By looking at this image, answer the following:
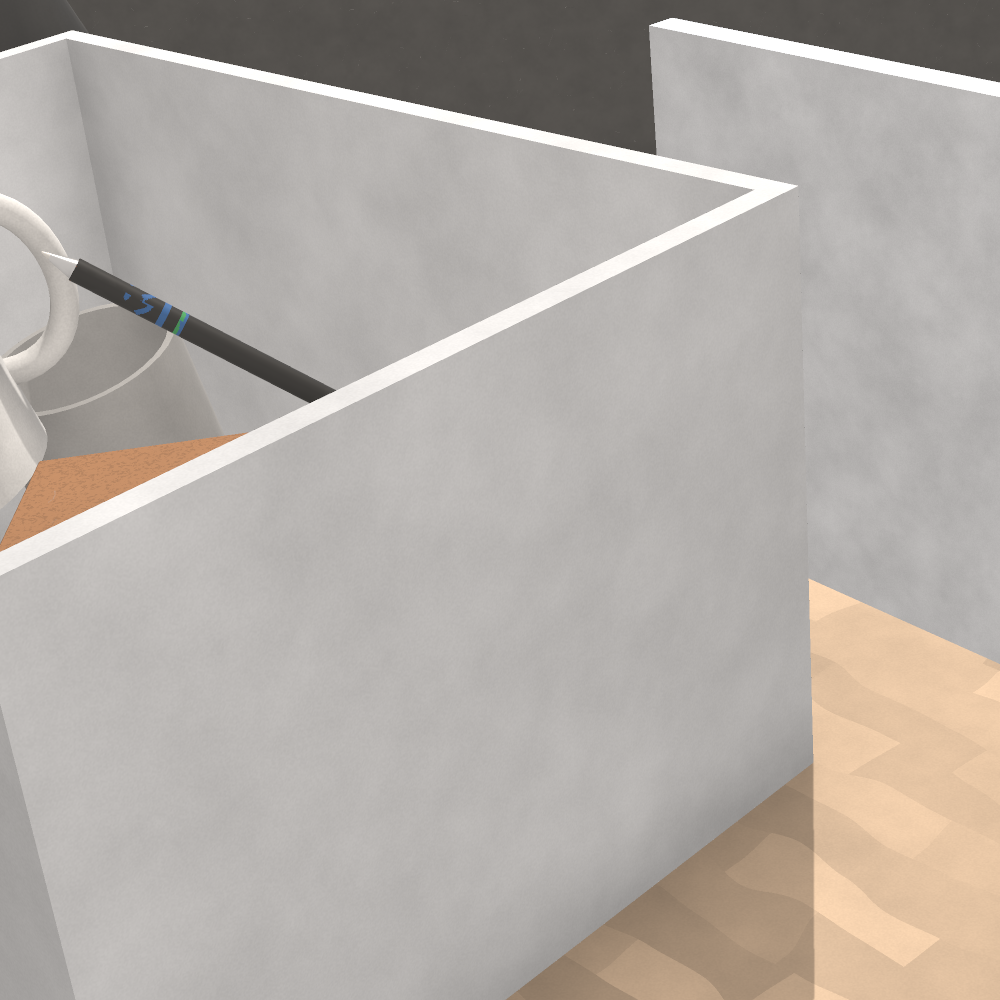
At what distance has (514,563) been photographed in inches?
22.79

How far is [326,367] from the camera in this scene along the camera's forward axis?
833 mm

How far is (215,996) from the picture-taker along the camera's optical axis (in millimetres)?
540

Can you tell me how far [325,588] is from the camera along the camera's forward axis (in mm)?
527

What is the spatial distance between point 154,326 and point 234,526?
28.9 cm

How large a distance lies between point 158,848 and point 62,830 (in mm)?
32

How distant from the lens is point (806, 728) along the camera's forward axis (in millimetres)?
719

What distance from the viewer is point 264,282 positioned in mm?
841

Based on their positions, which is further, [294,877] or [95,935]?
[294,877]

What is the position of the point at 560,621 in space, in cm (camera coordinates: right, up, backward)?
(1.8, -3.6, -60.1)

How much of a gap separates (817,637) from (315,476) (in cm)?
34.2

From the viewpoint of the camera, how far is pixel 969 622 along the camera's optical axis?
121.9cm

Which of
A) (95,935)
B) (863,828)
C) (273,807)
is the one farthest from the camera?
(863,828)

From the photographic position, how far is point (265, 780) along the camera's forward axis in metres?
0.53

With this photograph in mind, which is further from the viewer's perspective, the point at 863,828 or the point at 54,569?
the point at 863,828

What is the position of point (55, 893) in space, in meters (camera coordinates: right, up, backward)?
(-0.108, -0.096, -0.490)

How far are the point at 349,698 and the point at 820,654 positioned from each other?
0.975ft

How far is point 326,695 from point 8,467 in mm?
188

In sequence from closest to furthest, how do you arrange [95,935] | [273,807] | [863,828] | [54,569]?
[54,569] < [95,935] < [273,807] < [863,828]

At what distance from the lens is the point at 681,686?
656 millimetres

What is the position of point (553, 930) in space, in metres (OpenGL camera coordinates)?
(0.017, -0.138, -0.643)

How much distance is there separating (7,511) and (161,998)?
438 mm
